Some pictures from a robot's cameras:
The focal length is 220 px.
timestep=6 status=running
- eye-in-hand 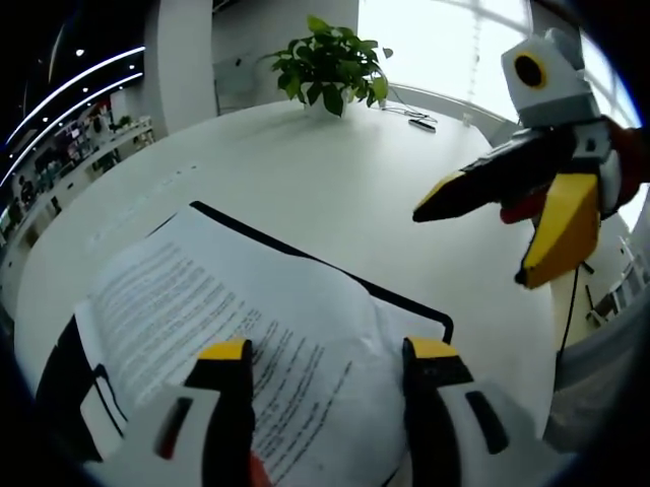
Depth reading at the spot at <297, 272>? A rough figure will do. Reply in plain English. The camera is 16 centimetres from the spot at <297, 272>.
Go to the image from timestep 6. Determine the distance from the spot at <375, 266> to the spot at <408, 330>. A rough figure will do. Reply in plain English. I get 7 centimetres.
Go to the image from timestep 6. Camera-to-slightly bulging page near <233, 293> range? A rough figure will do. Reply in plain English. 14 centimetres.
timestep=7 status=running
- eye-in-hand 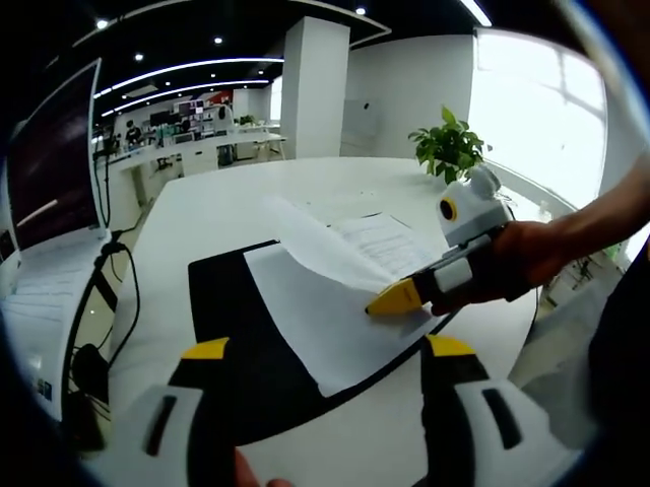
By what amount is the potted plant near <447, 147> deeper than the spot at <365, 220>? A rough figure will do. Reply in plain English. Roughly 26 centimetres farther from the camera.
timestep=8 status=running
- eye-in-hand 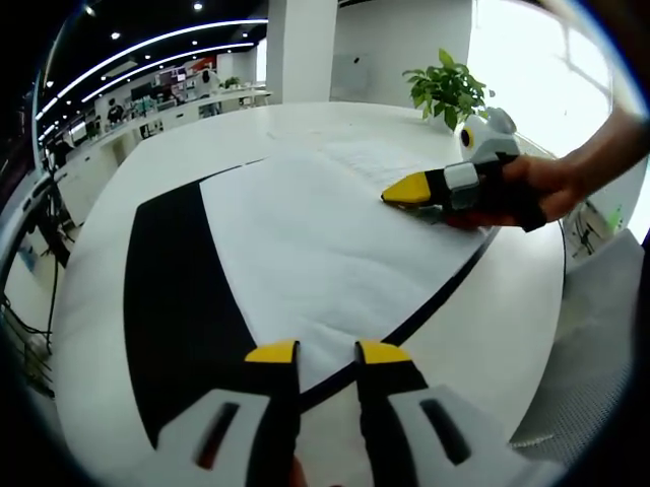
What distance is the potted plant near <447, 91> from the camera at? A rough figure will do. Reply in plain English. Around 58 centimetres.
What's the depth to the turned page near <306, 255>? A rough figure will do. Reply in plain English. About 17 centimetres.
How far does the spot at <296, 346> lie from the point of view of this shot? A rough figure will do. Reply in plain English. About 11 centimetres from the camera.
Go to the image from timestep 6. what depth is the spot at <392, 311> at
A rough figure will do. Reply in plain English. Looks like 14 centimetres.
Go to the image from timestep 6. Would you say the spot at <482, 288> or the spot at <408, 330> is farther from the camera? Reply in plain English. The spot at <482, 288> is more distant.
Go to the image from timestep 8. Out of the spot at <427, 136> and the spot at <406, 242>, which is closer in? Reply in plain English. Pretty sure it's the spot at <406, 242>.
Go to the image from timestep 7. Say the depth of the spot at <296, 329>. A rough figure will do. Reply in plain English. Maybe 26 centimetres.
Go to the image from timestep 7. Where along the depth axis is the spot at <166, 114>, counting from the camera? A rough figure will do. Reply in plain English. Maybe 337 centimetres.
